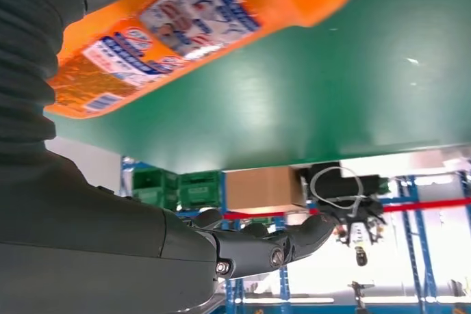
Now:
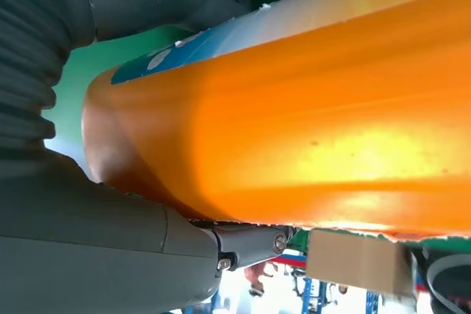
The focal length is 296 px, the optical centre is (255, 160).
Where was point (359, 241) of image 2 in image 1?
[263, 172]
